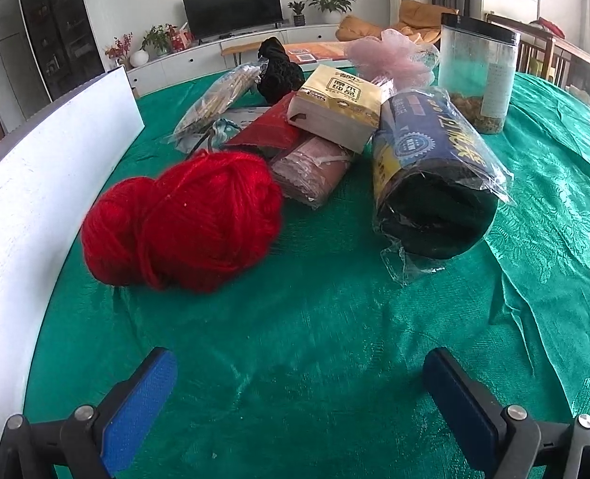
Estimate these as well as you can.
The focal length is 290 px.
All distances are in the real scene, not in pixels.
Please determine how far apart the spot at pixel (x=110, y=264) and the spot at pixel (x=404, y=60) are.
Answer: 32 centimetres
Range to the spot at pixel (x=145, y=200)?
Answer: 12 centimetres
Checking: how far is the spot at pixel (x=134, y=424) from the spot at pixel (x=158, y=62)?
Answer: 303 centimetres
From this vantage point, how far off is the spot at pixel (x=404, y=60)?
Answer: 26 centimetres
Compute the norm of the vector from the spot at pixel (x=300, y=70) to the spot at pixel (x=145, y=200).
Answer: 24 centimetres
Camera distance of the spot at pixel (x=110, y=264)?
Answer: 13 centimetres
